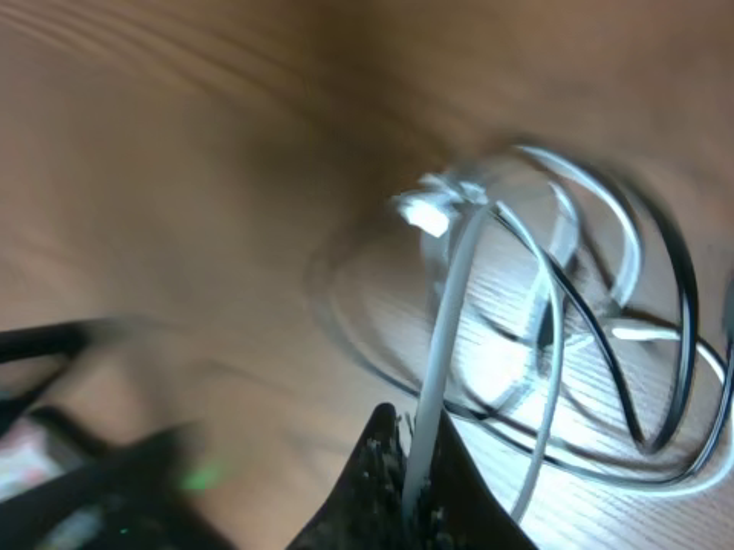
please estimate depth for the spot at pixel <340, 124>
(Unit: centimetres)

Looks like 26.3 cm.

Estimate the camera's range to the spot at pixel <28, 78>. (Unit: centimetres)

Approximately 42.6 cm.

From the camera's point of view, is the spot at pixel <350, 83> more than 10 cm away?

Yes.

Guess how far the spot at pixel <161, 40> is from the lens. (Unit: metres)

0.323 m, roughly.

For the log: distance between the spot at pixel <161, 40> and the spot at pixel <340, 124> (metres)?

It comes to 0.150 m.

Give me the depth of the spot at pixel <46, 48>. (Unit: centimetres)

The depth is 39.8 cm.

